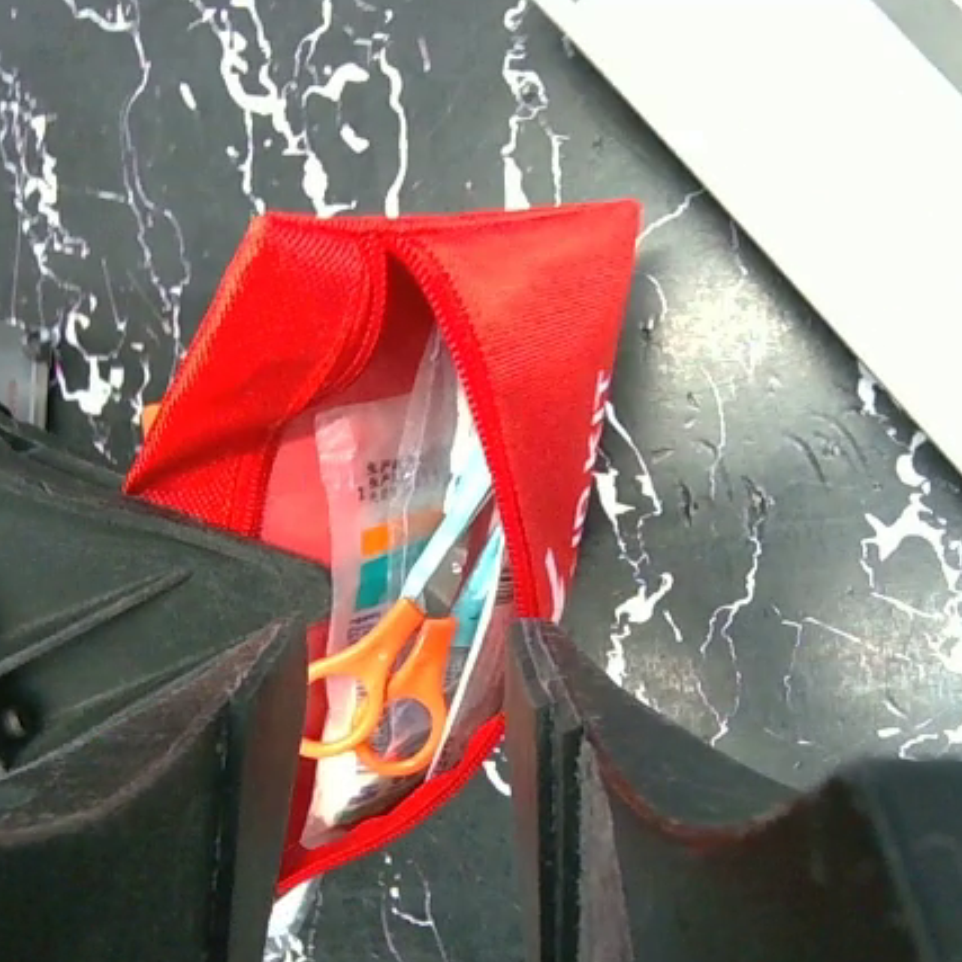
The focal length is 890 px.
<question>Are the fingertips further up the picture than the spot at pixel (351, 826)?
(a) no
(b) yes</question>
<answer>b</answer>
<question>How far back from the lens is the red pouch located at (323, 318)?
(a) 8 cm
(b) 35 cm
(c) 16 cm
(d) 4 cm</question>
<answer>c</answer>
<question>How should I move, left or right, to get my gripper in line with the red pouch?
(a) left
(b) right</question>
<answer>a</answer>
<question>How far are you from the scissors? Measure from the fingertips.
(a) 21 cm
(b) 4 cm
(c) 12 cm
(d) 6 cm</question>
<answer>d</answer>
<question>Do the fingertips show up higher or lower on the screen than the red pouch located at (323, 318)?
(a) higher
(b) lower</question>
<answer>b</answer>
